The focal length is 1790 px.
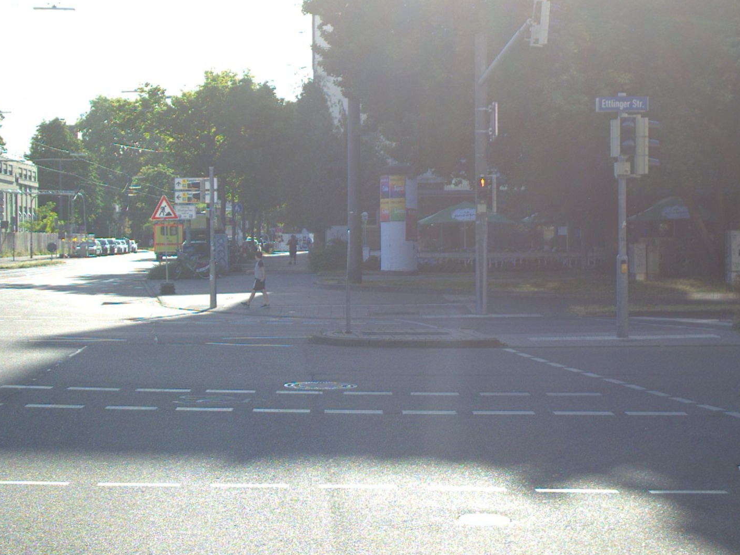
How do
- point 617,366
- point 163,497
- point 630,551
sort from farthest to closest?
point 617,366, point 163,497, point 630,551

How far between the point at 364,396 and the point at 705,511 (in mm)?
7391

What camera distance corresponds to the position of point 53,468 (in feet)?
40.4

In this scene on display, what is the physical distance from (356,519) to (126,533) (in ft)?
4.45

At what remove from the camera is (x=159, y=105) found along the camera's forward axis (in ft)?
255

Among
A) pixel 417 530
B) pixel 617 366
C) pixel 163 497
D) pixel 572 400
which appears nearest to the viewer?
pixel 417 530

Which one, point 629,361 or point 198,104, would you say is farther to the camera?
point 198,104

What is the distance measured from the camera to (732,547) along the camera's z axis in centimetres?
949

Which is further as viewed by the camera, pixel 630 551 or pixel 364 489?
pixel 364 489

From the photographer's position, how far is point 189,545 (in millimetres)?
9331

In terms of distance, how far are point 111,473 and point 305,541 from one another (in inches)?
110

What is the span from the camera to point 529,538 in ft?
31.9

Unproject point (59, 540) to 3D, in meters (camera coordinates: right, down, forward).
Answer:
(-1.63, 1.37, 9.38)

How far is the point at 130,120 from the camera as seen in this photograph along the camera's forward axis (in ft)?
258

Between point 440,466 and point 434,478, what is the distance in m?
0.74

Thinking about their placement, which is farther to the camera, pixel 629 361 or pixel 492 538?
pixel 629 361

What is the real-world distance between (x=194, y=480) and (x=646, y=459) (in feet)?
11.9

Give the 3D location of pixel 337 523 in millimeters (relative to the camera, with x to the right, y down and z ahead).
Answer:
(-188, 1391, 10187)

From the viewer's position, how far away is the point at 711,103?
42.9m

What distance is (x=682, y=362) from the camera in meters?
22.0

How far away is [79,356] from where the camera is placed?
73.8 ft

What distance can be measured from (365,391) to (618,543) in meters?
9.06

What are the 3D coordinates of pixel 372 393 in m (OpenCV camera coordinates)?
(0.03, 1.18, 18.32)
